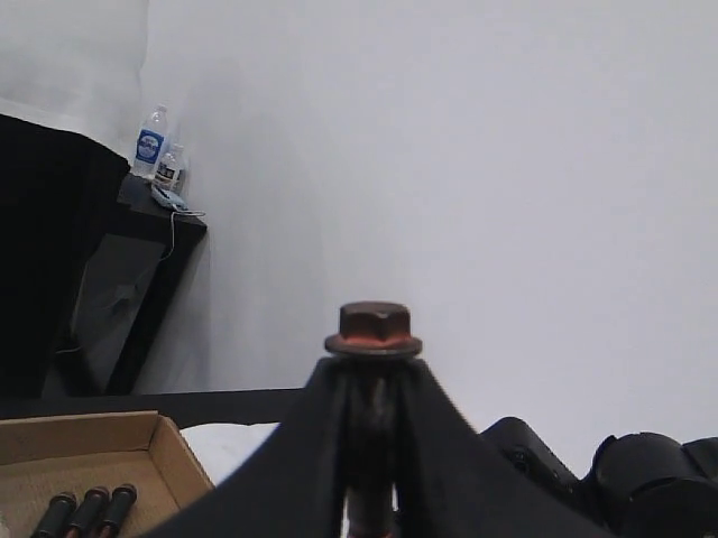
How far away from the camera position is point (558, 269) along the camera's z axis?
0.767 metres

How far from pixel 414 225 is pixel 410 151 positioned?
13.0cm

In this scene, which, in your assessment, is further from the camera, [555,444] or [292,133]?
[292,133]

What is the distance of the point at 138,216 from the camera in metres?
1.335

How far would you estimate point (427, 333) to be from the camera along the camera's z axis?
91.5 centimetres

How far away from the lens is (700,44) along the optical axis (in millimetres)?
657

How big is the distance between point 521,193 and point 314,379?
2.470 feet

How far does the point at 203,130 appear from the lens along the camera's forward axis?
152.6cm

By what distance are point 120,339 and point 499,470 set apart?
5.728ft

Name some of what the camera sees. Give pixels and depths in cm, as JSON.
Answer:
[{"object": "box", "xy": [168, 455], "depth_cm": 53.8}]

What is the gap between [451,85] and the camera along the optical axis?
0.909 metres

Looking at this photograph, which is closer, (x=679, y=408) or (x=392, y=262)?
(x=679, y=408)

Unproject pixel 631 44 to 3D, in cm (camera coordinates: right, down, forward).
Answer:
(34.5, -25.6, 71.2)

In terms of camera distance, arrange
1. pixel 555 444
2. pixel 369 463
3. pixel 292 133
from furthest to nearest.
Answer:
pixel 292 133 > pixel 555 444 > pixel 369 463

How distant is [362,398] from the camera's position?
0.351 ft

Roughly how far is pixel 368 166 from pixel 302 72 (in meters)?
0.323

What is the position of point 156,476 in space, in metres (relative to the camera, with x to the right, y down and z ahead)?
(-0.193, 0.220, 0.530)

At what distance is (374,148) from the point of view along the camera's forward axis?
102.7 cm
